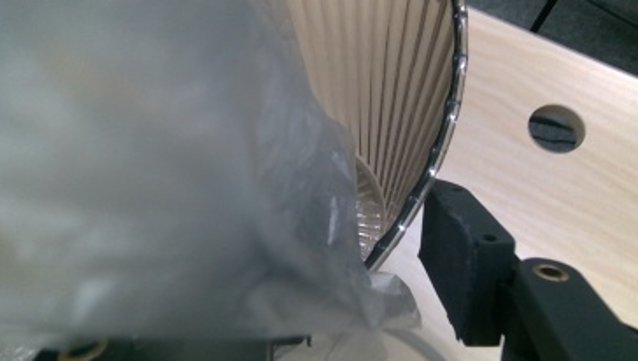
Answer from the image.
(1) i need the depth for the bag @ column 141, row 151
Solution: ~0.167 meters
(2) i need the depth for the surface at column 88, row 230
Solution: ~0.142 meters
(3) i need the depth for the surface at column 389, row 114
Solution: ~0.172 meters
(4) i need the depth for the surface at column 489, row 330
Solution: ~0.076 meters
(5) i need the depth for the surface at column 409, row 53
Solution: ~0.146 meters
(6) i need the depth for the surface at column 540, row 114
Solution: ~0.356 meters
